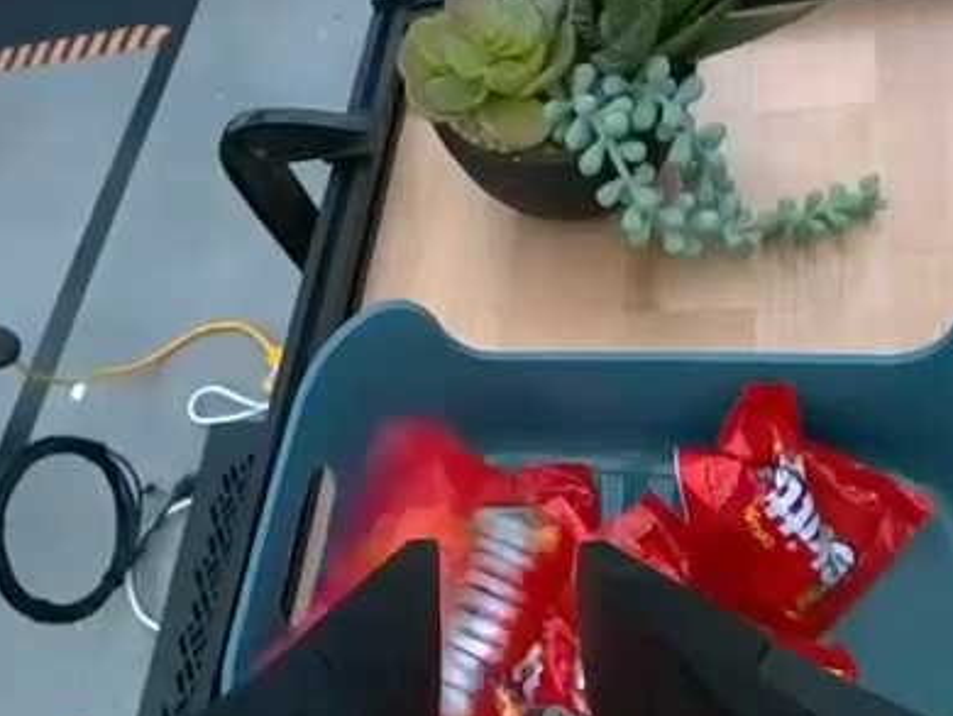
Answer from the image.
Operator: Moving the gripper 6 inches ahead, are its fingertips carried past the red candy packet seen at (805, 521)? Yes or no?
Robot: yes
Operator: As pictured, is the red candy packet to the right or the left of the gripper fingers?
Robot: right
